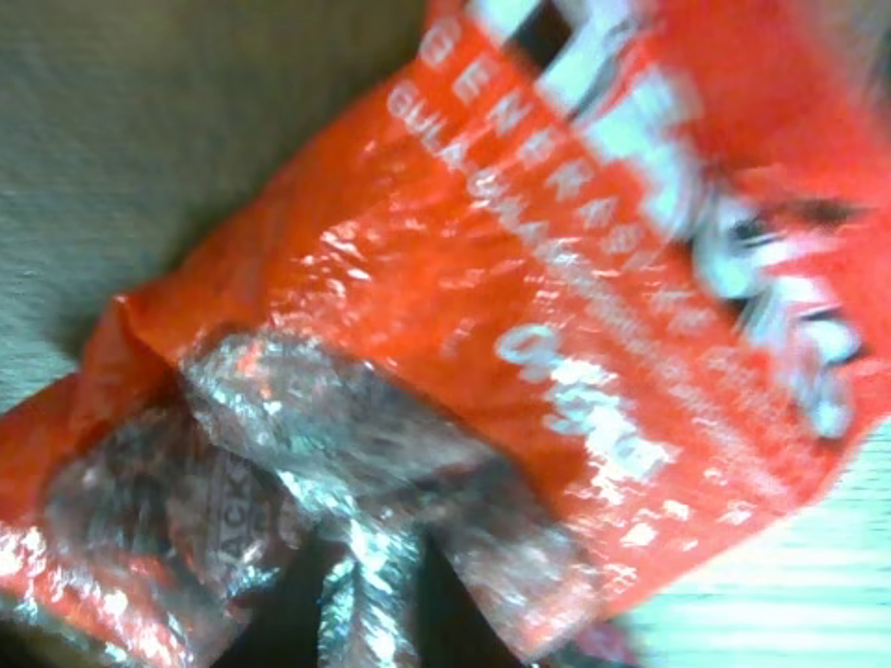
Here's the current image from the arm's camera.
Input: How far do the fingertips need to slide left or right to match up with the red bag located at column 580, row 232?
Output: 2.5 cm right.
